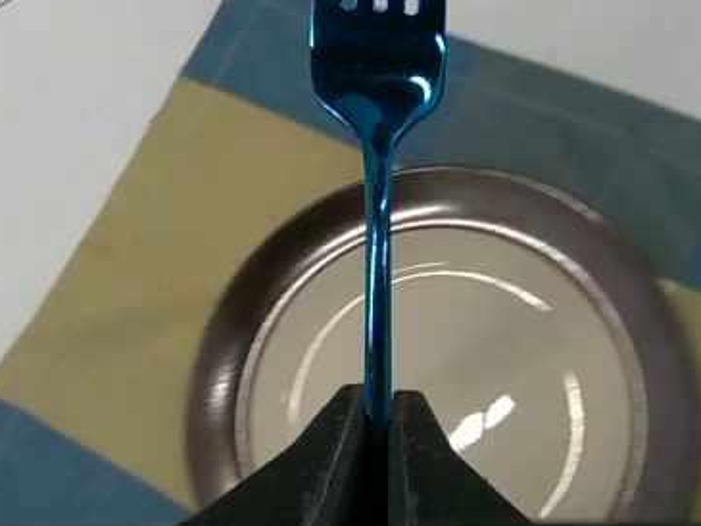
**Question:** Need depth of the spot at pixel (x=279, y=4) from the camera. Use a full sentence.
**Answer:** From the viewpoint of this photo, the spot at pixel (x=279, y=4) is 0.431 m away.

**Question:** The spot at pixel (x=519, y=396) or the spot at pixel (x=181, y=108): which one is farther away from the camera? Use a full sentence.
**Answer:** As for the spot at pixel (x=519, y=396) and the spot at pixel (x=181, y=108), the farther away is the spot at pixel (x=181, y=108).

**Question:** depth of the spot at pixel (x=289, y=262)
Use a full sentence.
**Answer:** From the lens, the spot at pixel (x=289, y=262) is about 0.357 m away.

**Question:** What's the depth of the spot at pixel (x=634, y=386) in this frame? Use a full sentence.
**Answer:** Seen from the camera, the spot at pixel (x=634, y=386) lies at a depth of 0.309 m.

